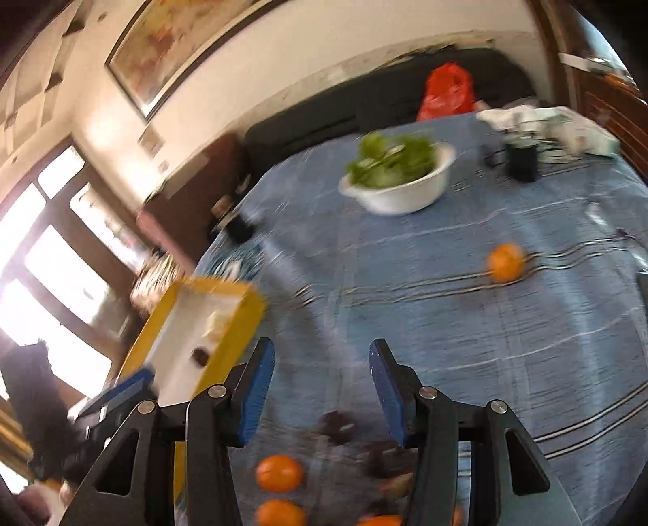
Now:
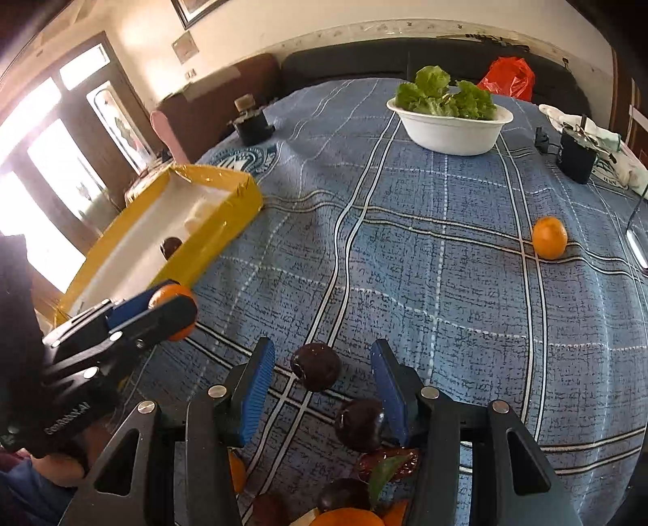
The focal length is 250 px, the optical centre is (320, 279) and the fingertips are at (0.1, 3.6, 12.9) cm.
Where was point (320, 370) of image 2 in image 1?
[339, 429]
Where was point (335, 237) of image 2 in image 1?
[331, 325]
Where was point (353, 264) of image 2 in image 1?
[348, 345]
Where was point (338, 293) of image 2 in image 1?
[342, 371]
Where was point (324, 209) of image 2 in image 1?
[318, 302]
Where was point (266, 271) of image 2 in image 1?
[283, 364]
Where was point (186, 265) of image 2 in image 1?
[217, 370]
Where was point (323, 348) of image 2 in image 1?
[339, 413]
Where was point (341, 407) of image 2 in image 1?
[361, 451]
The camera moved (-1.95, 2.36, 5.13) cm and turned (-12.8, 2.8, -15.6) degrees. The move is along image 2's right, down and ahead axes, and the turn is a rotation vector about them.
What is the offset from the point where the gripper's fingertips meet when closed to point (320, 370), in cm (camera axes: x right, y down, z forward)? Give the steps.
In image 1: (339, 429)
Lens distortion: too large to triangulate
Depth by eye: about 13.0 cm
Right of the camera: about 0.0 cm
Down from the camera: about 5.0 cm
Offset = (right, down, depth) - fingertips = (0.0, 5.0, 13.0) - (0.1, 3.6, 12.9) = (-0.1, 1.4, 0.1) cm
Between the fingers? maybe
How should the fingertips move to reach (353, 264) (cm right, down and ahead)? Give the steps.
In image 1: (348, 345)
Lens distortion: small
With the camera's turn undone = (348, 345) rotated by (12.8, -2.8, 15.6) degrees = (324, 291)
Parallax in x = 324 - 353 = -29 px
Pixels from centre = 324 - 320 = 4 px
Depth = (focal length * move right - pixels from centre * move ahead) / parallax = (250 * (-1.95) - 4 * 5.13) / (-29) = (-487.5 - 20.52) / (-29) = -508.02 / (-29) = 17.5 cm
Right of the camera = (x - centre x) * depth / focal length = (353 - 320) * 17.5 / 250 = 2.3 cm
Down from the camera = (y - centre y) * depth / focal length = (264 - 279) * 17.5 / 250 = -1.1 cm
Offset = (right, down, depth) - fingertips = (2.3, -1.1, 17.5) - (0.1, 3.6, 12.9) = (2.2, -4.7, 4.6) cm
Between the fingers? no
